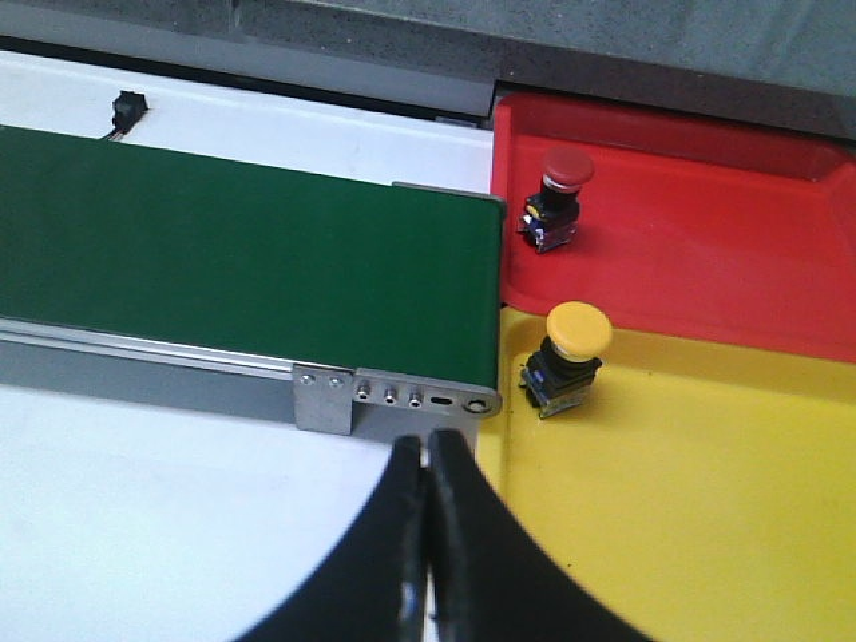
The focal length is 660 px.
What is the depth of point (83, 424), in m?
0.389
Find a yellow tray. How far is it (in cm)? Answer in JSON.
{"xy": [690, 494], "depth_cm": 39.9}
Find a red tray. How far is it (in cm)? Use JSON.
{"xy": [717, 230], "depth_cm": 55.1}
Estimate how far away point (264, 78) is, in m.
0.606
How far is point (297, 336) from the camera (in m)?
0.359
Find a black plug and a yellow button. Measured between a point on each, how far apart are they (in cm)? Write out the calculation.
Black plug: pixel (129, 107), depth ≈ 55.4 cm
Yellow button: pixel (578, 327), depth ≈ 37.5 cm
Offset in the image plane ≈ 37.8 cm
Depth offset = 55.4 − 37.5 = 17.9 cm
Total distance = √(offset in the image plane² + depth offset²) = √(37.8² + 17.9²) = 41.8 cm
